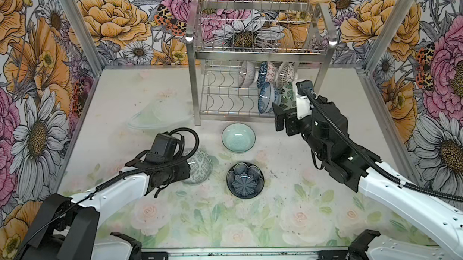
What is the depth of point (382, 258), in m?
0.609
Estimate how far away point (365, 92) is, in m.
1.159
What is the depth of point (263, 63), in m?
1.127
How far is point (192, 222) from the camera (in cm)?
83.1
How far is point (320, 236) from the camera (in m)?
0.811
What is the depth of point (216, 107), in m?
1.047
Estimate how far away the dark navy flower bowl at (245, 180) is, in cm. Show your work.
True span: about 11.3 cm
Endpoints: (232, 166), (258, 193)
Span in the image = sqrt((258 - 232)^2 + (193 - 166)^2) = 37 px
Focal length: about 280 px
Depth = focal length * true span / span in the image = 280 * 11.3 / 37 = 85.5 cm
